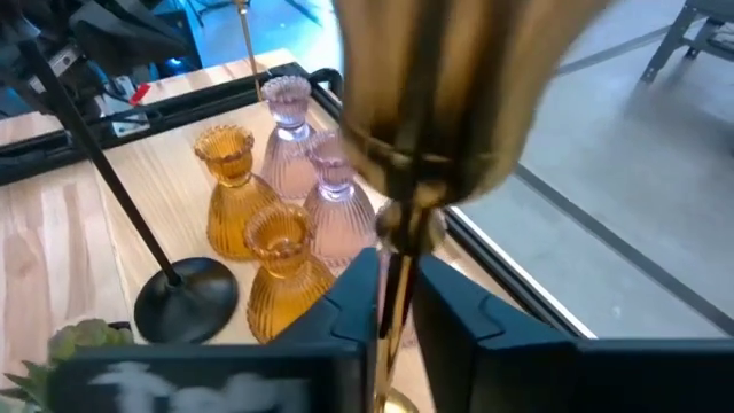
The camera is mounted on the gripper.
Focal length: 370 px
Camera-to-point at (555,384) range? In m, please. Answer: 0.042 m
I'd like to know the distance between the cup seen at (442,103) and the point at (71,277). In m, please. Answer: 0.534 m
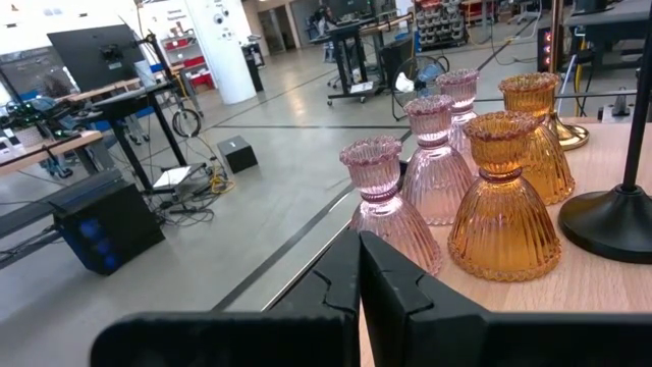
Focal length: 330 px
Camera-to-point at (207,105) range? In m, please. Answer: 5.859 m
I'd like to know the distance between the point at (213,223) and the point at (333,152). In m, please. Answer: 1.189 m
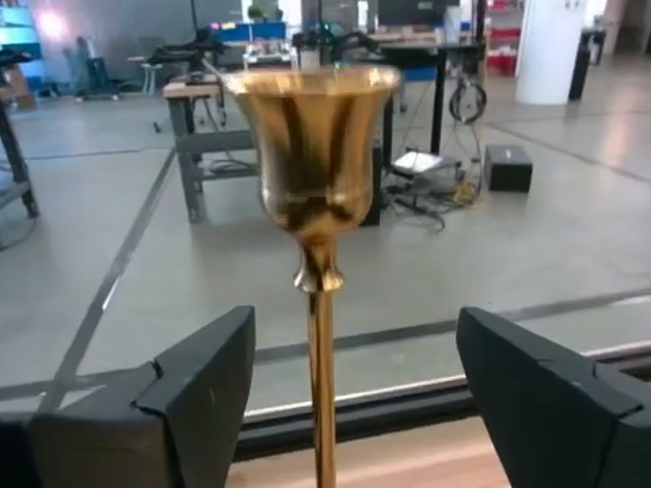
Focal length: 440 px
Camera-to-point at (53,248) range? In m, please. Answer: 2.409 m
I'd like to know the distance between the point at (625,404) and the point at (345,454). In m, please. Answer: 0.254 m
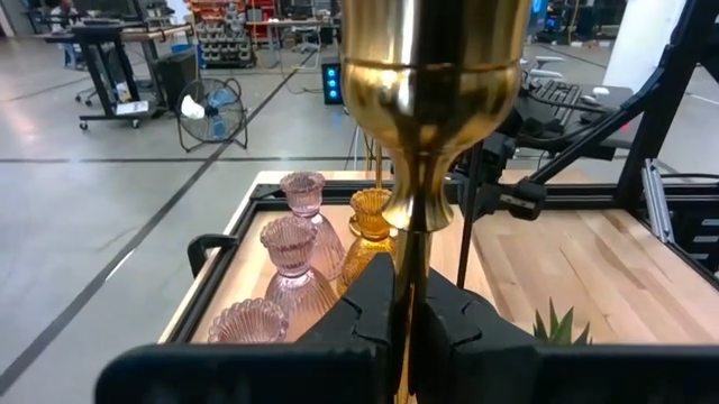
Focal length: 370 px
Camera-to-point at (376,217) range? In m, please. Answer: 0.282 m
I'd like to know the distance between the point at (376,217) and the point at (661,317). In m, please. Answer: 0.444 m
